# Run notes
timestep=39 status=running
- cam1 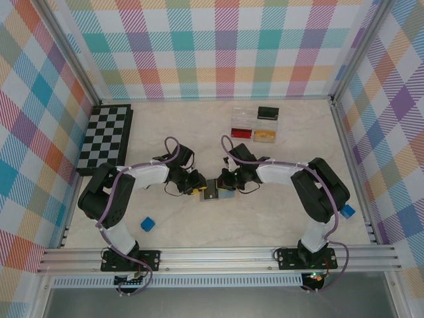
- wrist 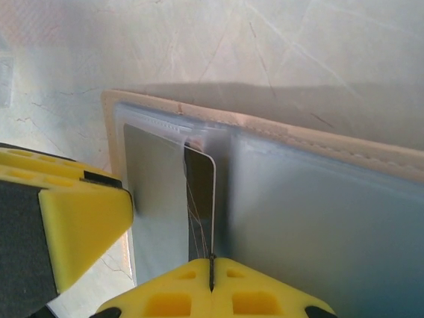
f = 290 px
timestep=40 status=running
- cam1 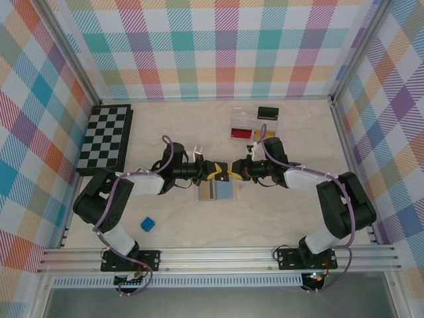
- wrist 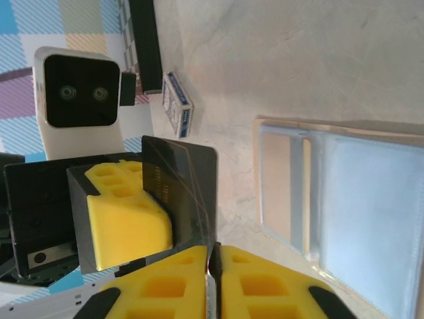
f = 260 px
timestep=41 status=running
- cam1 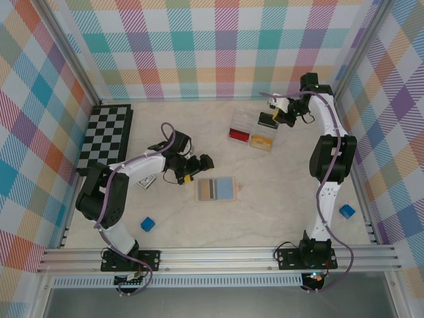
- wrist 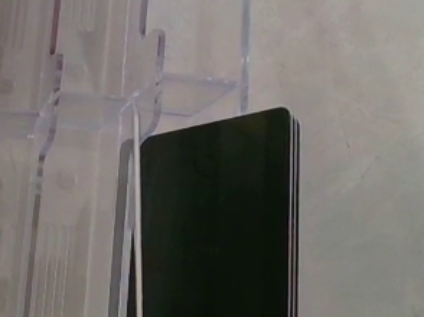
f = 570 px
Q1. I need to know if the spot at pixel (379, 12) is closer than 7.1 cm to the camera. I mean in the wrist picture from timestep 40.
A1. No.

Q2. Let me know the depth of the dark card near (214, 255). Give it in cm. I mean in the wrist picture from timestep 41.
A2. 13.1

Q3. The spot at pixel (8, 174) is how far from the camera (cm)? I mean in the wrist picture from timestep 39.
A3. 9.7

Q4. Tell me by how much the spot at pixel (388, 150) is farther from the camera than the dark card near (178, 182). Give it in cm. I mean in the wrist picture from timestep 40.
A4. 3.0

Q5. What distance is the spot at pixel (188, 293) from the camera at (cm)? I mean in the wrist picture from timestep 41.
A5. 13.3

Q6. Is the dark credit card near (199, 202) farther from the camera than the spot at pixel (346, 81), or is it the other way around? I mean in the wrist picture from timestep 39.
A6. dark credit card near (199, 202)

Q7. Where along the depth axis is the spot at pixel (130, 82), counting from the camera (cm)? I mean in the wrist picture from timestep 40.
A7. 16.9

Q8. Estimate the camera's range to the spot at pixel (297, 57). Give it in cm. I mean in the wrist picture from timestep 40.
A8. 18.0

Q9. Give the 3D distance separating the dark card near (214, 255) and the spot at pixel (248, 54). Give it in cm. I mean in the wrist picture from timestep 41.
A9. 14.4

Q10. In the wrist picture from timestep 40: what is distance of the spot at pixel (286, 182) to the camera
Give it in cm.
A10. 21.3

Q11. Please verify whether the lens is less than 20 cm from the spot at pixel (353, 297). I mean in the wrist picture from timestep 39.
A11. Yes.

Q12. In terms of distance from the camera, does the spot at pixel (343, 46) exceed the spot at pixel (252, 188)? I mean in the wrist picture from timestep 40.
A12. No.

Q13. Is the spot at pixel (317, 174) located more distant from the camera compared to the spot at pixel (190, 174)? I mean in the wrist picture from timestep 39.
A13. No.

